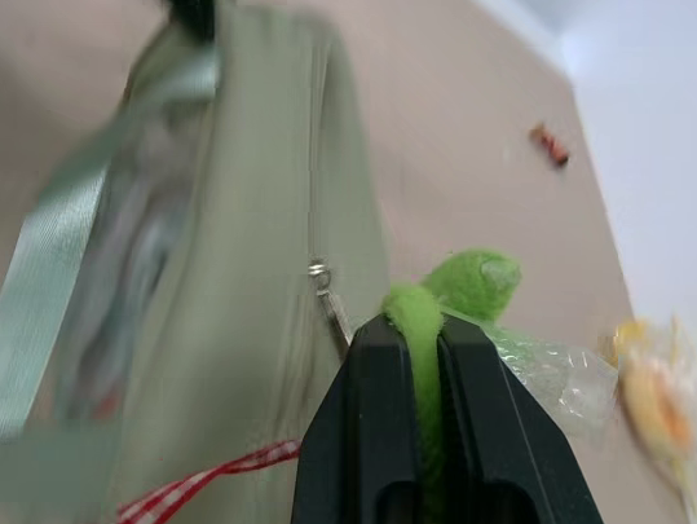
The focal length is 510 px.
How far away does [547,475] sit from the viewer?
0.198 feet

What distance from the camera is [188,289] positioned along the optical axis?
0.381 ft

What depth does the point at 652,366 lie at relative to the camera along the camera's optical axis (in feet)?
1.582

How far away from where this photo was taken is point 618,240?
61.4 centimetres

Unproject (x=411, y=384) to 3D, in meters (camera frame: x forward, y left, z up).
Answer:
(0.070, -0.009, -0.017)

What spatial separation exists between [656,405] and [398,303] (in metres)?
0.490

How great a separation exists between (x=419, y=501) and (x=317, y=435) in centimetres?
1.5

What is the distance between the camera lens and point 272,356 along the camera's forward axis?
0.114 meters

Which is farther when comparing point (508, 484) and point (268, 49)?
point (268, 49)

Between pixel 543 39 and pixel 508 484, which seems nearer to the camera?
pixel 508 484

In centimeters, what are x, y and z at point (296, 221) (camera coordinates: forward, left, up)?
(13.8, 1.4, 1.1)

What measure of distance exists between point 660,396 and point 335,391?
1.673 feet

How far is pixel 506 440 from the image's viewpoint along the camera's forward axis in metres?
0.063

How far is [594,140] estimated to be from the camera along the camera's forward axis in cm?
69.1

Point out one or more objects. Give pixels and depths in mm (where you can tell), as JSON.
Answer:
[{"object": "red checked ribbon", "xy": [154, 513]}, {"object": "lime plush", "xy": [454, 289], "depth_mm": 106}]

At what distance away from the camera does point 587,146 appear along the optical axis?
0.769 m

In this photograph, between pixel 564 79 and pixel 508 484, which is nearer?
pixel 508 484

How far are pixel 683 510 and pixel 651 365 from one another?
0.137 m
